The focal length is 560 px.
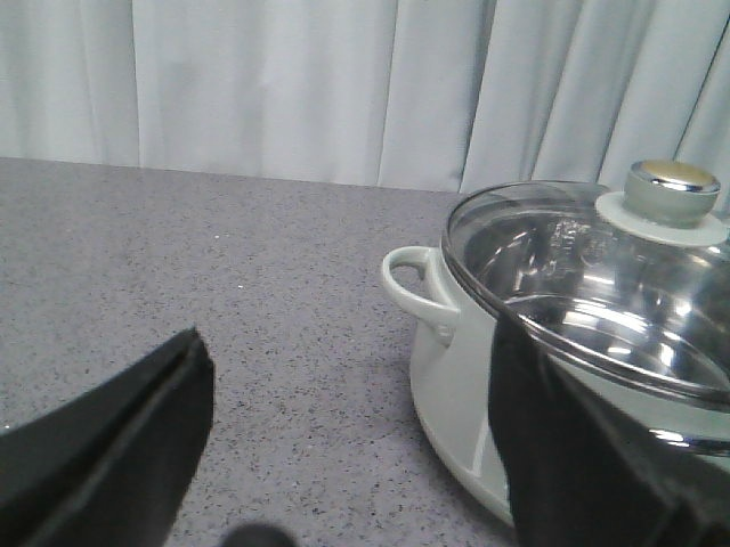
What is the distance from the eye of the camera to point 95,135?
28.74 inches

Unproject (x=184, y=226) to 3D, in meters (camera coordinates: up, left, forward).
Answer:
(0.024, 0.201, 0.621)

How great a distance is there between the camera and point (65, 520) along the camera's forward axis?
0.217 feet

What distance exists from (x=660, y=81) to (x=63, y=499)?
0.806m

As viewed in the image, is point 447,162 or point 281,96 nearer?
point 281,96

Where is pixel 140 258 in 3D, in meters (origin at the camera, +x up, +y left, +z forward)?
(-0.010, 0.221, 0.552)

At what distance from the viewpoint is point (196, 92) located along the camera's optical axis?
2.314ft

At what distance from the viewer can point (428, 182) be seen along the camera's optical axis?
77.9cm

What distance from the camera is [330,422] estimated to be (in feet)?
1.257

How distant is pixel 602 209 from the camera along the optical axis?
32.2cm

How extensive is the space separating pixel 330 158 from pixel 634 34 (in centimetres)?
41.3

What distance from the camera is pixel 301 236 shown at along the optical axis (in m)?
0.625

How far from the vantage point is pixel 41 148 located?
738 millimetres

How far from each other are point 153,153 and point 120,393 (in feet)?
2.362

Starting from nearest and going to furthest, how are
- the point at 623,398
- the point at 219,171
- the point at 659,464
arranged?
1. the point at 659,464
2. the point at 623,398
3. the point at 219,171

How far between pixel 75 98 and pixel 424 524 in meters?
0.650

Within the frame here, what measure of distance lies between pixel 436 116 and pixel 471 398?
49.9 centimetres

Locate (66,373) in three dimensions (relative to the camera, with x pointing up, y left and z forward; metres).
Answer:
(-0.089, 0.214, 0.403)

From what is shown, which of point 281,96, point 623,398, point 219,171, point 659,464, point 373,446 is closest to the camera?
point 659,464

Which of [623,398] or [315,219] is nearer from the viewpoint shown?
[623,398]

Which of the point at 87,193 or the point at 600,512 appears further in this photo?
the point at 87,193

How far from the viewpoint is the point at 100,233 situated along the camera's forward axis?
58.9cm

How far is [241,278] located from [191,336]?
441mm
